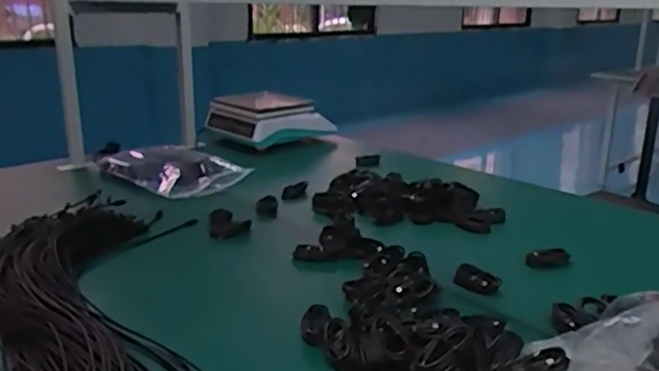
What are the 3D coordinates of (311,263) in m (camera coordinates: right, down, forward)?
(-0.030, 0.130, 0.985)

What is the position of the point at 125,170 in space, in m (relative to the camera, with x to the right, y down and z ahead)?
(-0.467, -0.035, 1.358)

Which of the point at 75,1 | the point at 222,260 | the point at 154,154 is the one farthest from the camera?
the point at 154,154

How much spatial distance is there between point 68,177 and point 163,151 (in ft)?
0.77

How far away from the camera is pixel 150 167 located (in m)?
1.38

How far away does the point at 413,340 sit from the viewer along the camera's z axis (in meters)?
0.70

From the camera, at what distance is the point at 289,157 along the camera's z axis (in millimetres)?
1552

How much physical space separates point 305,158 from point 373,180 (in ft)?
1.14

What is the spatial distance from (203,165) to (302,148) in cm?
39.2

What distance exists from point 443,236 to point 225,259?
0.40 metres

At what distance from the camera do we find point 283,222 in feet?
3.88

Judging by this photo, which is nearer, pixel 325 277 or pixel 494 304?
pixel 494 304

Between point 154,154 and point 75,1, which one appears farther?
point 154,154

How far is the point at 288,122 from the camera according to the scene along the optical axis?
166.4 cm

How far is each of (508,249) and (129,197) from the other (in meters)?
0.73

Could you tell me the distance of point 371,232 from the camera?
1111 millimetres

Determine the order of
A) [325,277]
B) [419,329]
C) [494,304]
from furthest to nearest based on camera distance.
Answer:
[325,277] > [494,304] > [419,329]

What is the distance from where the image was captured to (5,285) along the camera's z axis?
0.80 meters

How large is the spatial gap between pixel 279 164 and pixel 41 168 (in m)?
0.55

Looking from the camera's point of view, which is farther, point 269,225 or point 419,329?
point 269,225

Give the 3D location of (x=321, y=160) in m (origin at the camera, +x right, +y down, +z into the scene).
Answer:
(-0.022, -0.067, 1.585)

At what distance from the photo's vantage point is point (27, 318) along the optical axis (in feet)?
2.38

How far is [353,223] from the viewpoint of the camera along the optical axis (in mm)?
1124
